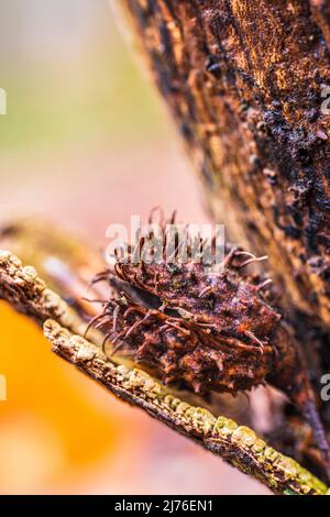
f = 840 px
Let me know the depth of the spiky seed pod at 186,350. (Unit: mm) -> 96
